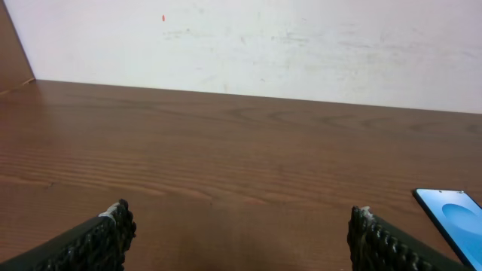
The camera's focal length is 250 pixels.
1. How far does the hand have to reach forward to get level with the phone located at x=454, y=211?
Still 17.1 cm.
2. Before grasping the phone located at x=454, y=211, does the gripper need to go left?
no
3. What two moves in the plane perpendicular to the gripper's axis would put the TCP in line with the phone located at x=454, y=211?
The gripper should go 27.7 cm right and 15.6 cm down.
